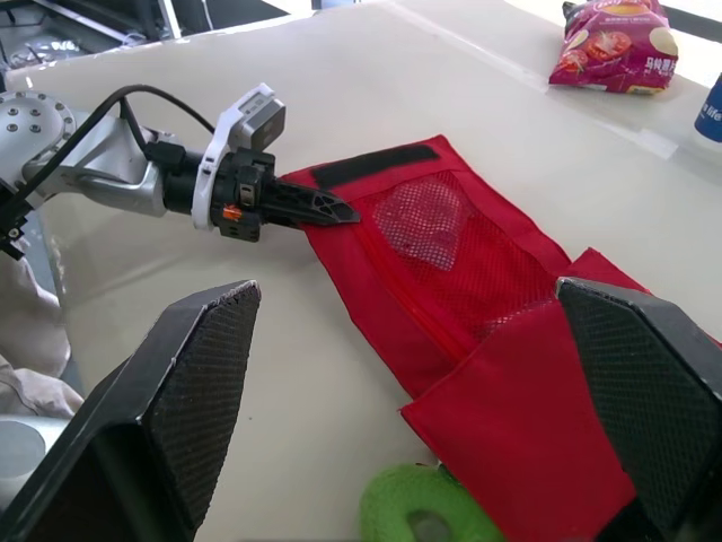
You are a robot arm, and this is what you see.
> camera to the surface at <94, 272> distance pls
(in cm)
About 35 cm from the camera.
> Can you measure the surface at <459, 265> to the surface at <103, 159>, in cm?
Close to 28 cm.
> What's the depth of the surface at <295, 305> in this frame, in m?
About 0.33 m.
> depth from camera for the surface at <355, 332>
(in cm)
The surface at <355, 332> sits about 32 cm away.
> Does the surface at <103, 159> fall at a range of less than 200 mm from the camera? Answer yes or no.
no
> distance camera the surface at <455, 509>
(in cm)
Roughly 22 cm from the viewpoint.
